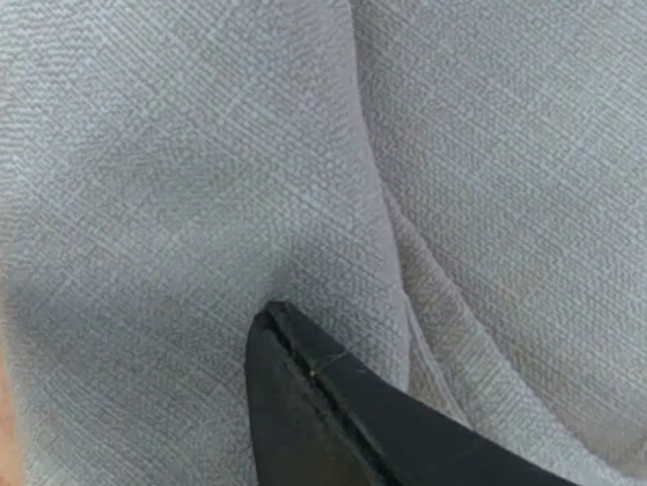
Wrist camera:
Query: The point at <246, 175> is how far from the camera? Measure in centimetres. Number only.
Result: 14.3
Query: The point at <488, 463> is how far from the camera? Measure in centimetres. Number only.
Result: 9.3
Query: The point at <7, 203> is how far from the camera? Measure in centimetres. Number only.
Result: 14.1
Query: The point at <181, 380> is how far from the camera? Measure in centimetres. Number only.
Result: 15.2
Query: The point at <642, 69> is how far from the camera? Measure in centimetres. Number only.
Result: 18.0
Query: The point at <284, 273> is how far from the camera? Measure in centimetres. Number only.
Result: 14.9
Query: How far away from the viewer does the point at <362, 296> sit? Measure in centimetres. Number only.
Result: 15.4
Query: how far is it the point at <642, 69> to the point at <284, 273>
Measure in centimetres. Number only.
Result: 7.1
